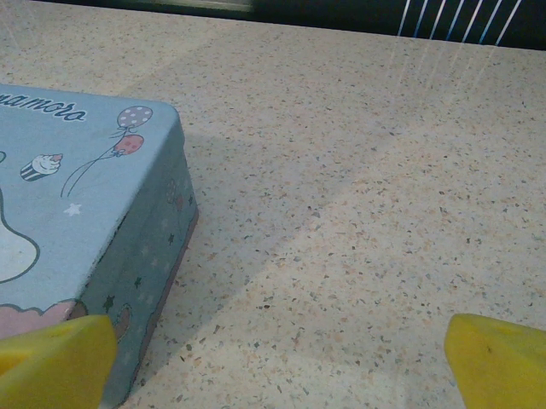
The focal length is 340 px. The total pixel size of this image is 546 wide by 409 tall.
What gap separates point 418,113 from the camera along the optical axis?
0.29m

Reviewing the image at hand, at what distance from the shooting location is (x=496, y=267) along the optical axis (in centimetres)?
19.4

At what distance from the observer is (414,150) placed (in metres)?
0.26

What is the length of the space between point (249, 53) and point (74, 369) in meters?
0.34

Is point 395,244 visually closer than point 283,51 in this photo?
Yes

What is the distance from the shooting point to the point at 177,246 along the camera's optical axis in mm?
182

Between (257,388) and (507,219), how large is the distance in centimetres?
18.9

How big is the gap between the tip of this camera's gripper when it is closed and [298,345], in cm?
8.0

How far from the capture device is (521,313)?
0.18 meters

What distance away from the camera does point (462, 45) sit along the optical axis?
0.37 meters

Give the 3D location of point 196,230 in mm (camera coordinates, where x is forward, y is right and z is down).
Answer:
(207, -48, 14)

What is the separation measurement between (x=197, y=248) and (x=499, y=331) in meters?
0.16

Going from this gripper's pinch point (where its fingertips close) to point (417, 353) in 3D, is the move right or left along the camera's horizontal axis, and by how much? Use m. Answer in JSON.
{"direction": "right", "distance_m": 0.069}

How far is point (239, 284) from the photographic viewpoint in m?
0.18

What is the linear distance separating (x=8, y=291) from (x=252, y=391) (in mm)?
105

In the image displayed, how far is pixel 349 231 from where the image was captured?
0.684ft

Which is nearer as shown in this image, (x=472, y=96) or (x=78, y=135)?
(x=78, y=135)

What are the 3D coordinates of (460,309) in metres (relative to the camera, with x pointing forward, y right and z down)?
(0.178, 0.100, 0.055)

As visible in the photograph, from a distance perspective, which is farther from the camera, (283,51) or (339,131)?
(283,51)

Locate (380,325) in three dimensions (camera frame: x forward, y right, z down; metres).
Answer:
(0.171, 0.055, 0.060)

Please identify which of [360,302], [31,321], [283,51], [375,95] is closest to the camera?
[31,321]

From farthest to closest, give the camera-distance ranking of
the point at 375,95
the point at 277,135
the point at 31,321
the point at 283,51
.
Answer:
the point at 283,51, the point at 375,95, the point at 277,135, the point at 31,321

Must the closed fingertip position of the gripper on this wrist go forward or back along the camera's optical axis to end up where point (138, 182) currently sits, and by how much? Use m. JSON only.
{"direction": "forward", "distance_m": 0.038}

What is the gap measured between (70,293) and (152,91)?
246 mm

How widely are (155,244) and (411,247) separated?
146 millimetres

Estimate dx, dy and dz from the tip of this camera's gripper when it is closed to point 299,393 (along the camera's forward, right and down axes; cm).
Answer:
(5.8, 1.0, 5.0)

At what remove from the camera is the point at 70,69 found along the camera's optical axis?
325 mm
